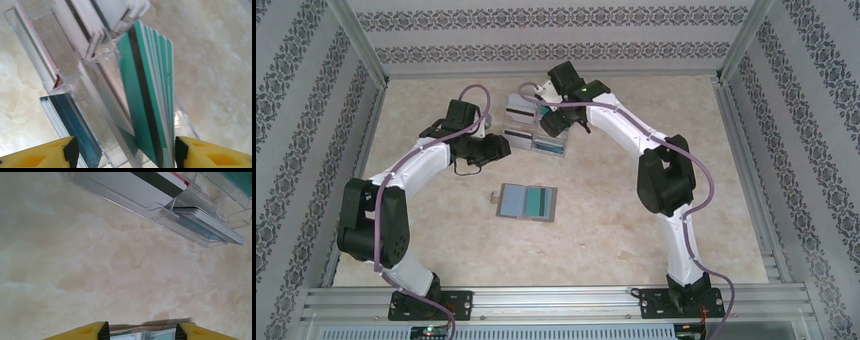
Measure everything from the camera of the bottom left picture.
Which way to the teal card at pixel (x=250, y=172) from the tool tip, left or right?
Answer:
right
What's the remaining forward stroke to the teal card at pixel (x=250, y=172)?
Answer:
12.0 centimetres
